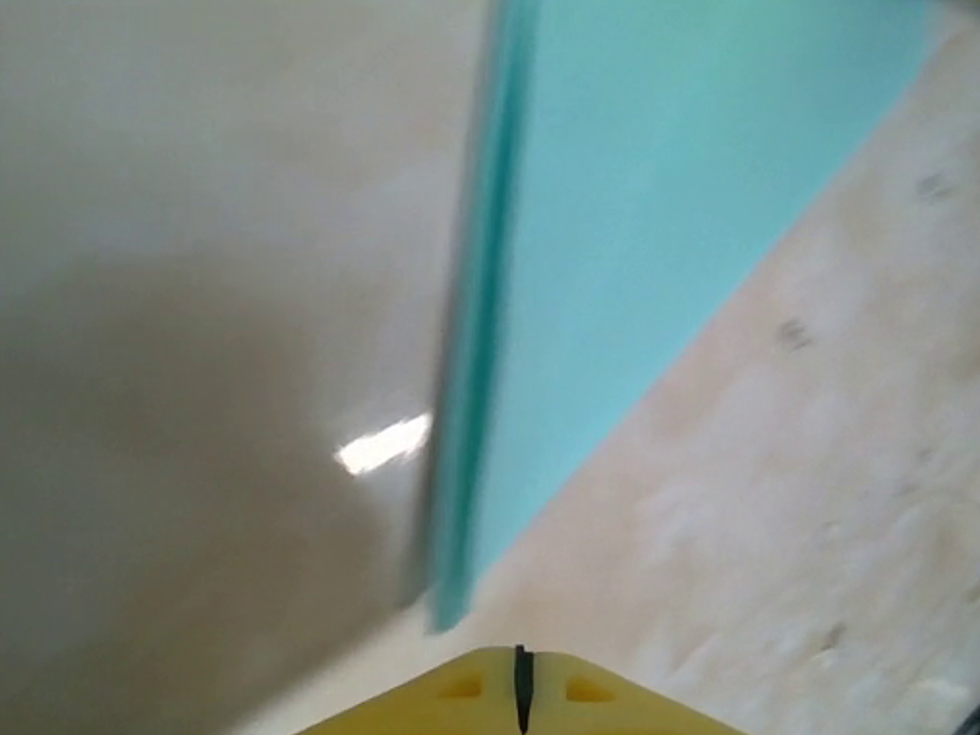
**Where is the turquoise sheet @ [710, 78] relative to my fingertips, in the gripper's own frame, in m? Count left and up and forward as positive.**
[-0.027, 0.068, 0.052]

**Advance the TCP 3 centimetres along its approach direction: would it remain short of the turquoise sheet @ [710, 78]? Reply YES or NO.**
YES.

